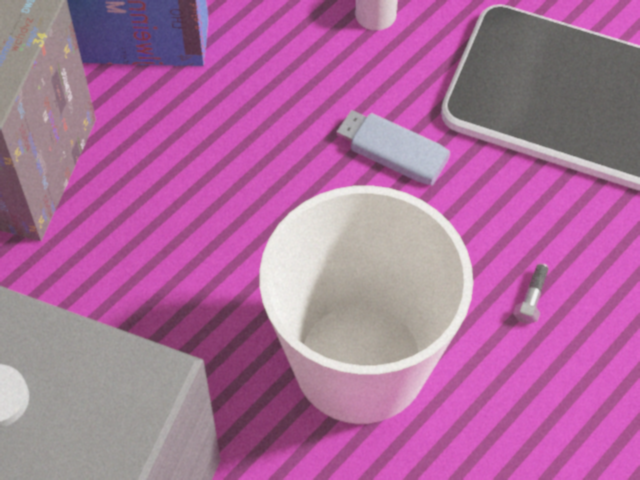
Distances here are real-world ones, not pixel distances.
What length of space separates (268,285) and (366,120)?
14.6cm

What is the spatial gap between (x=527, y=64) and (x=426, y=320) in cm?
15.4

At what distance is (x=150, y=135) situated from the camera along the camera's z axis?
634 millimetres

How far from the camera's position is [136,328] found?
58.5cm

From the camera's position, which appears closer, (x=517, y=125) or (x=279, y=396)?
(x=279, y=396)

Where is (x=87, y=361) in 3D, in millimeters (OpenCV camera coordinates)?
(-80, 42, 466)

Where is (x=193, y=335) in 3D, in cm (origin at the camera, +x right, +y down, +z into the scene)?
(-5.4, 4.1, 58.3)

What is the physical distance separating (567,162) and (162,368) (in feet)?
0.797

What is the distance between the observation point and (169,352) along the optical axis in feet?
1.533

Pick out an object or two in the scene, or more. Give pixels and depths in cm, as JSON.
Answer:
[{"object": "plug", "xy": [394, 146], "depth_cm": 62.1}]

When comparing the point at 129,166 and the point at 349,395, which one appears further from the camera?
the point at 129,166

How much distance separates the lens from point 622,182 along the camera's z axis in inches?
24.34

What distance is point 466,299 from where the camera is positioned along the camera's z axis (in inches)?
19.89

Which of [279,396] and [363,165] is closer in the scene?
[279,396]

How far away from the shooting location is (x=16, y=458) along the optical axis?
44.8cm

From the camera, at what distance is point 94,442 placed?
0.451 metres

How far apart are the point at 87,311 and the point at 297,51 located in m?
0.167

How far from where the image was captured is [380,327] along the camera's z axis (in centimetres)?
58.1
